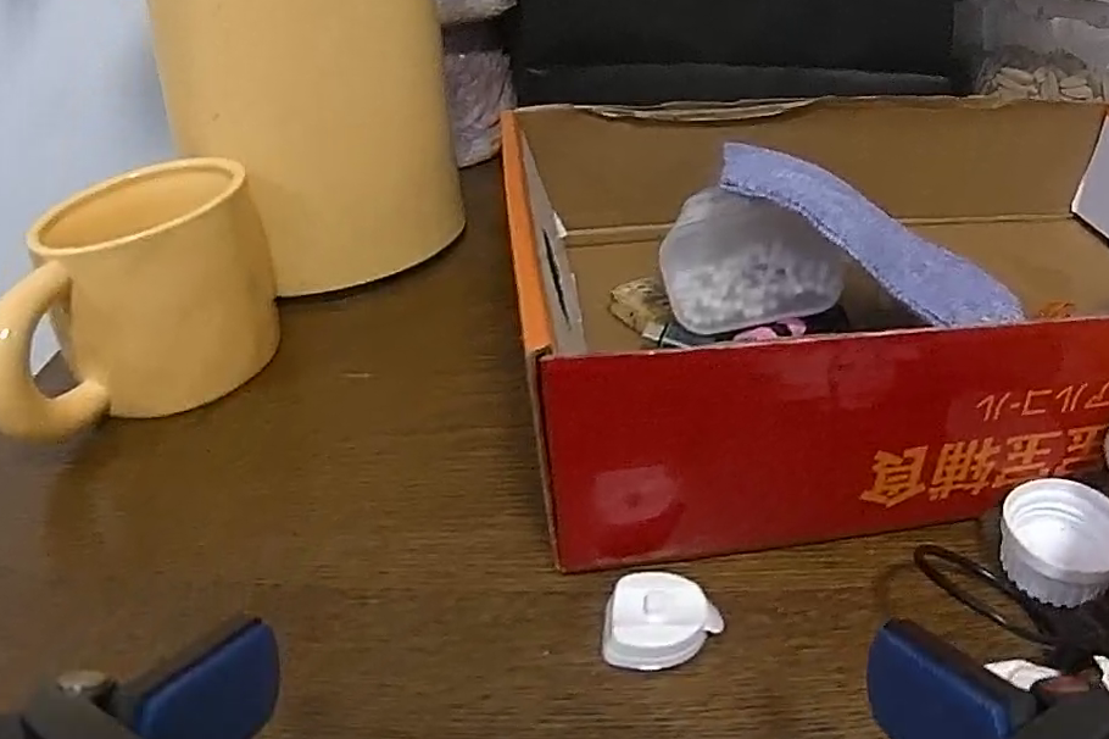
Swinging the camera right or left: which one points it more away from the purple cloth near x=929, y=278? Left.
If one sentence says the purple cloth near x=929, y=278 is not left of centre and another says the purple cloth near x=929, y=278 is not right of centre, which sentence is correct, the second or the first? The first.
